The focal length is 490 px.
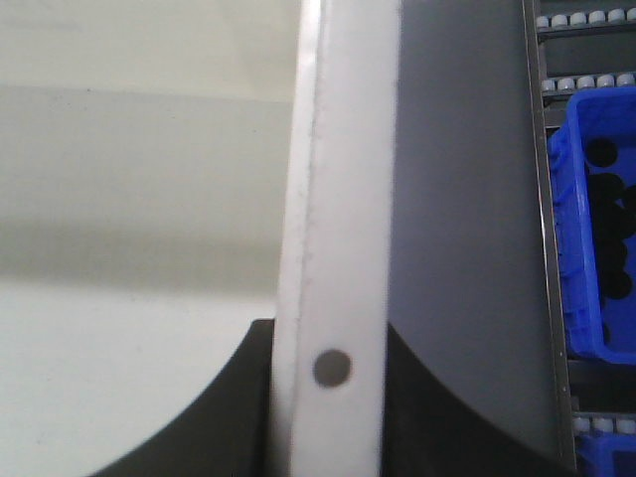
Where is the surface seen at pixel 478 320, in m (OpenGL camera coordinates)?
(0.317, -0.186, -0.968)

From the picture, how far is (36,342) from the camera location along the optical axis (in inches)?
11.37

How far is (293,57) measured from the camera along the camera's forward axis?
27.2 cm

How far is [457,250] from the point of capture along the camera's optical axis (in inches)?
38.86

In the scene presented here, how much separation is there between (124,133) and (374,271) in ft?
0.978

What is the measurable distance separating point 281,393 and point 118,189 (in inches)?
10.62

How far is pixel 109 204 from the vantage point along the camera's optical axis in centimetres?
31.5

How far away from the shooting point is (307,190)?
80 mm

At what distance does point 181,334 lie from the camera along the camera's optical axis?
28.6 centimetres

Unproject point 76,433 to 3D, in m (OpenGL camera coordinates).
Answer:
(-0.134, -0.115, -0.273)

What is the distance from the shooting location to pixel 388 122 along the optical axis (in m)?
0.082

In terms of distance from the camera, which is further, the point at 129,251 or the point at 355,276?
the point at 129,251

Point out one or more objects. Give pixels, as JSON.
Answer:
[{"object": "blue bin", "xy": [586, 229]}]

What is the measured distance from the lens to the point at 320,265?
7.7cm

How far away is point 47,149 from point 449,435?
337 mm

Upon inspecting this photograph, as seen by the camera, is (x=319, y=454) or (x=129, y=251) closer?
(x=319, y=454)

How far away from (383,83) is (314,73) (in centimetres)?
1.2

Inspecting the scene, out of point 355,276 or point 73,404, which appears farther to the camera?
point 73,404
